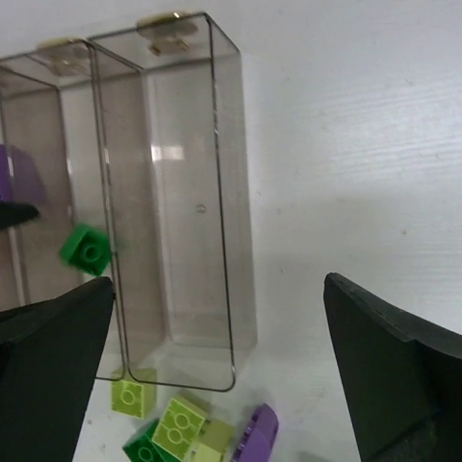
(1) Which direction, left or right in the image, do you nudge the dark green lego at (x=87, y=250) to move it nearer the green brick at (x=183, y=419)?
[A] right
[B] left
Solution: A
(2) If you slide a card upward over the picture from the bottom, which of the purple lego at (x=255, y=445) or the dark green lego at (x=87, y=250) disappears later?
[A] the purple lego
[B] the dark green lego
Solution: B
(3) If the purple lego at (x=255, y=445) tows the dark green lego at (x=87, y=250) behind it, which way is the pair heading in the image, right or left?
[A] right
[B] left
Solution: A
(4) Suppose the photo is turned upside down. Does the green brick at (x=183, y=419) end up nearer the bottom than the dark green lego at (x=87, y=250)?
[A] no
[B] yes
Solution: A
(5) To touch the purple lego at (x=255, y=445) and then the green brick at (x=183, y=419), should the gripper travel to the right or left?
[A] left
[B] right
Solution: A
